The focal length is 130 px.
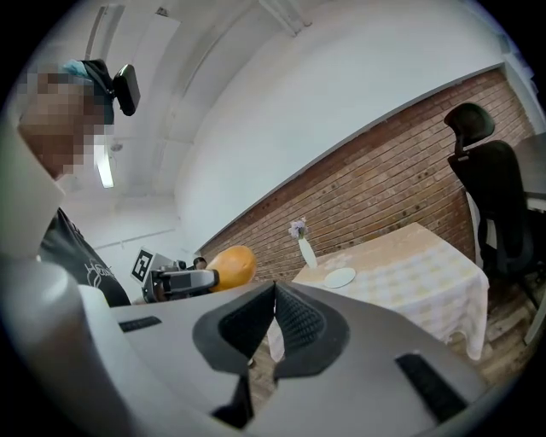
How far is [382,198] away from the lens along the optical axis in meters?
0.76

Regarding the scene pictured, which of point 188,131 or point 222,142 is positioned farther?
point 188,131

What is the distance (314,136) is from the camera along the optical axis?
33.01 inches

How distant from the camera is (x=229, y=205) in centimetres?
152.7

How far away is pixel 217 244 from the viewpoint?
2158mm

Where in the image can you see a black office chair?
(490,197)

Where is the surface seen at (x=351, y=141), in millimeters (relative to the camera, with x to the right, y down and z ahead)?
(580, -586, 805)

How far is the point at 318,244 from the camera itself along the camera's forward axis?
1.11 metres

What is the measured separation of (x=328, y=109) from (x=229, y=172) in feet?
3.86

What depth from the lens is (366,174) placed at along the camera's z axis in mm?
799

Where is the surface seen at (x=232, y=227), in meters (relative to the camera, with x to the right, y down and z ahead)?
(-0.604, 0.128, 1.799)

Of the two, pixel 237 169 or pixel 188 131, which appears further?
pixel 188 131

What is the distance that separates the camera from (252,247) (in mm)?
1623

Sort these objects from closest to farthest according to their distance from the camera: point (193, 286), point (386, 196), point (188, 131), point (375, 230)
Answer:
1. point (193, 286)
2. point (386, 196)
3. point (375, 230)
4. point (188, 131)

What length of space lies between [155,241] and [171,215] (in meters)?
0.74

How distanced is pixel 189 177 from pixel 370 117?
270.2cm

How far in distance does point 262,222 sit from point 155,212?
9.440 ft

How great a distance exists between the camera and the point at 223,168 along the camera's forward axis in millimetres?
1478
